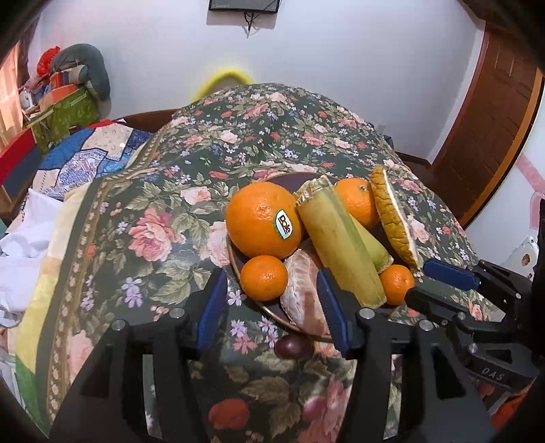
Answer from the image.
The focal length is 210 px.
Width across the small orange at pixel (264, 276), please. I need it in inches. Answer: About 1.3 in.
How much distance separates the camera from the peeled citrus segment at pixel (394, 220)? I need it in inches. Answer: Depth: 6.7 in.
Which sits closer to the camera, the small orange at pixel (264, 276) or the dark floral cloth at pixel (148, 239), in this frame? Answer: The closer one is the small orange.
How far off is the large orange at pixel (262, 219) from whoever took this picture? I need it in inches. Answer: Approximately 5.8 in.
